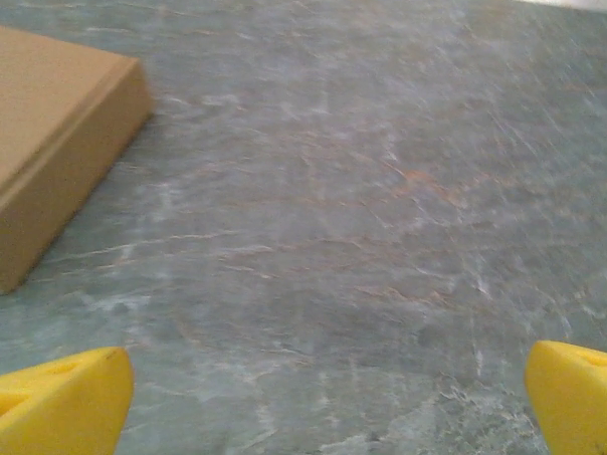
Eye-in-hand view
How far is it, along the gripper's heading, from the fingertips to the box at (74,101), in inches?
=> 5.7 inches
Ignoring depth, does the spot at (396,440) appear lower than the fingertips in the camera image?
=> yes
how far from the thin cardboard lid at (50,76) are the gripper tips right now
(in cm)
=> 22.5 centimeters
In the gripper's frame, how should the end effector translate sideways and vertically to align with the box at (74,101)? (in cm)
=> 13.4 centimeters left, 3.6 centimeters up
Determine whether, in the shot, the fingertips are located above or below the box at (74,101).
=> below
